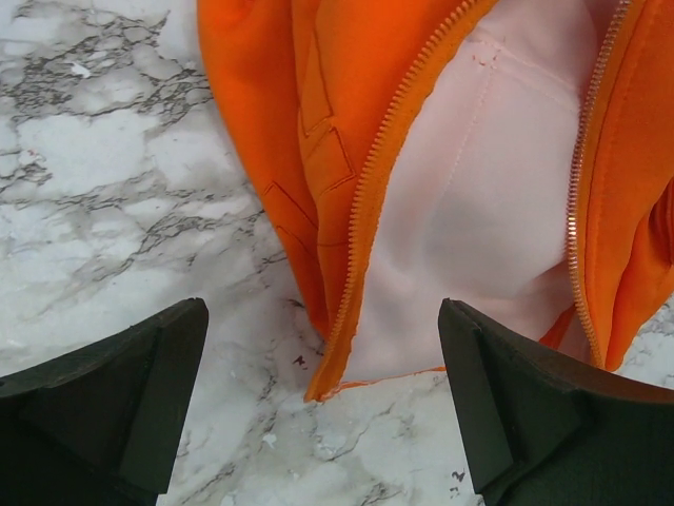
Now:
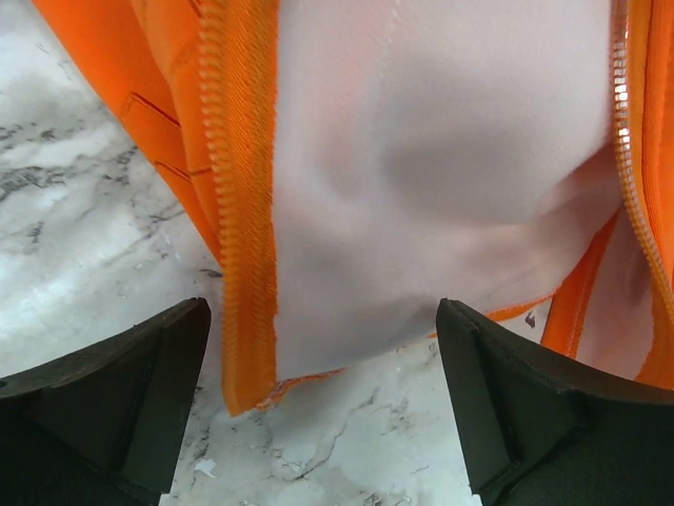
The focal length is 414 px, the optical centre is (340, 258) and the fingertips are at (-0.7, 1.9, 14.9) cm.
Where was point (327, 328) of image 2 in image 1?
[378, 350]
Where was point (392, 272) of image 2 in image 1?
[422, 320]
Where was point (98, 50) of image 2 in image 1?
[258, 153]
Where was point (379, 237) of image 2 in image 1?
[419, 296]
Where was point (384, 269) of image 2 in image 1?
[418, 317]
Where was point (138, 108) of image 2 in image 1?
[275, 191]
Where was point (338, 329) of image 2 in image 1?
[384, 352]
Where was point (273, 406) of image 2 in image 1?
[322, 403]
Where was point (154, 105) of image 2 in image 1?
[284, 191]
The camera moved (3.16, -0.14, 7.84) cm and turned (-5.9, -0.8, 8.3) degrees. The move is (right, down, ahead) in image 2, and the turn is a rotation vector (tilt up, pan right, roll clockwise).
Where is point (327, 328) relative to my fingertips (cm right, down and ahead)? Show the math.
Same point in image 1: (378, 350)
Lens distortion: small
Corrected for the turn = (378, 350) rotated by (5.9, 0.8, -8.3) degrees = (393, 300)
Parallax in x = 393 - 327 = 66 px
Pixels from centre = 393 - 340 = 53 px
Depth = (focal length * move right - pixels from centre * move ahead) / parallax = (414 * 3.16 - 53 * 7.84) / 66 = (1308.24 - 415.52) / 66 = 892.72 / 66 = 13.5 cm
Right of the camera = (x - centre x) * depth / focal length = (327 - 340) * 13.5 / 414 = -0.4 cm
Down from the camera = (y - centre y) * depth / focal length = (328 - 258) * 13.5 / 414 = 2.3 cm
Offset = (right, down, depth) - fingertips = (-0.4, 2.3, 13.5) - (-0.7, 1.9, 14.9) = (0.3, 0.4, -1.4) cm
Between the fingers? yes
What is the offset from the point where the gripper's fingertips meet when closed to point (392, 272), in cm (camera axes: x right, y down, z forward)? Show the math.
Same point in image 1: (422, 320)
Lens distortion: small
Corrected for the turn = (422, 320) rotated by (5.9, 0.8, -8.3) degrees = (432, 264)
Parallax in x = 432 - 392 = 40 px
Pixels from centre = 432 - 340 = 92 px
Depth = (focal length * move right - pixels from centre * move ahead) / parallax = (414 * 3.16 - 92 * 7.84) / 40 = (1308.24 - 721.28) / 40 = 586.96 / 40 = 14.7 cm
Right of the camera = (x - centre x) * depth / focal length = (392 - 340) * 14.7 / 414 = 1.8 cm
Down from the camera = (y - centre y) * depth / focal length = (272 - 258) * 14.7 / 414 = 0.5 cm
Offset = (right, down, depth) - fingertips = (1.8, 0.5, 14.7) - (-0.7, 1.9, 14.9) = (2.5, -1.4, -0.2) cm
Between the fingers? maybe
